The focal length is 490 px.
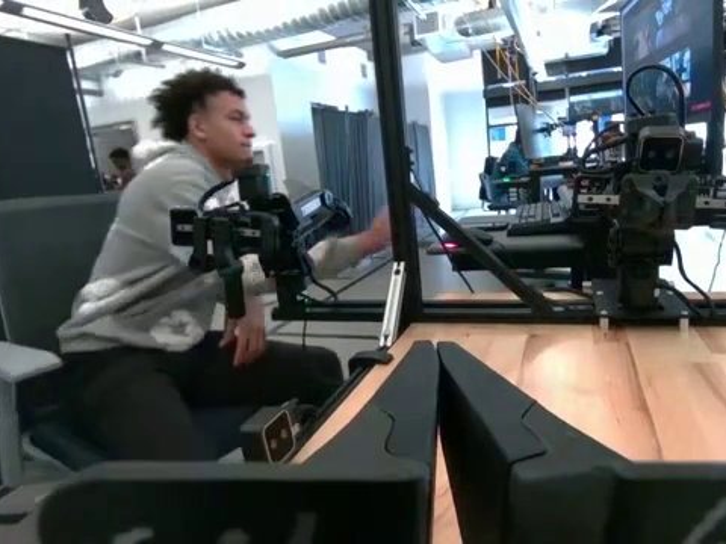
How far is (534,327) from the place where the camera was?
29.44 inches

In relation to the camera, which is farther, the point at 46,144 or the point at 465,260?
the point at 46,144

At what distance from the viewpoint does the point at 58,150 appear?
1.96 metres

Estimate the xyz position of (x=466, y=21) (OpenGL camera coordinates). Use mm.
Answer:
(935, 2245, -4349)

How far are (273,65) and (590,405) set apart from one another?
4400 mm

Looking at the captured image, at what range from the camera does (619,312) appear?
0.70 meters

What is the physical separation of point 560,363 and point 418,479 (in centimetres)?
63.6

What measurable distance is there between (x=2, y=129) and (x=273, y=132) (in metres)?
2.71

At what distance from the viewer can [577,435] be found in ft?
0.21

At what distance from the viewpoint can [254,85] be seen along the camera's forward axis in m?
4.26

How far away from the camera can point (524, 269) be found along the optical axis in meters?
1.02

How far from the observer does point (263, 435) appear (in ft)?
1.46

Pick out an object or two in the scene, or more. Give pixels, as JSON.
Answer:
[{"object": "seated person", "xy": [200, 287]}]

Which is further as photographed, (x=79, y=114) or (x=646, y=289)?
(x=79, y=114)

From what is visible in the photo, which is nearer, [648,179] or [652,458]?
[652,458]

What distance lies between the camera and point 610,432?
45.1 centimetres

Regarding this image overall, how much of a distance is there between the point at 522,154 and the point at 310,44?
254.1cm

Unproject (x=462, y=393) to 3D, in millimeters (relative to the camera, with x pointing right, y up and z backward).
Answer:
(16, -20, -79)
